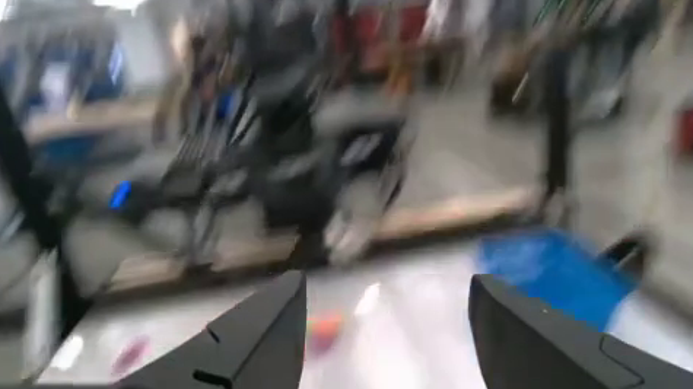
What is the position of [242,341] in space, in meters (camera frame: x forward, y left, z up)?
(0.071, 0.016, -0.022)

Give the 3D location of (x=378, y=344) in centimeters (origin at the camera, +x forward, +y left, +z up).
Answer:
(55.5, -3.8, -17.7)

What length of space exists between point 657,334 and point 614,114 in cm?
348.7

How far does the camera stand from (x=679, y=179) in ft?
8.742

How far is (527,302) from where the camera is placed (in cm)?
8.7

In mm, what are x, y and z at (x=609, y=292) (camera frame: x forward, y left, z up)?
(476, -265, -99)

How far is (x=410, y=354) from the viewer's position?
52.9 centimetres

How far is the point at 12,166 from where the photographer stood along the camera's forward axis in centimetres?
56.2

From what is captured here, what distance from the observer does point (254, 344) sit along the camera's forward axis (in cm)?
6.9

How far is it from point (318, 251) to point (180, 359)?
0.660m

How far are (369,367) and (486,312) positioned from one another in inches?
17.93

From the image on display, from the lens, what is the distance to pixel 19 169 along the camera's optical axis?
22.28 inches

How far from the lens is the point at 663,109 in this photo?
3.362 metres

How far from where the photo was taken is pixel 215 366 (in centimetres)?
6.3

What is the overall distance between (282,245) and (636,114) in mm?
3513

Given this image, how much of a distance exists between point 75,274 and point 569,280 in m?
0.643

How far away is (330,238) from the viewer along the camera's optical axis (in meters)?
0.712
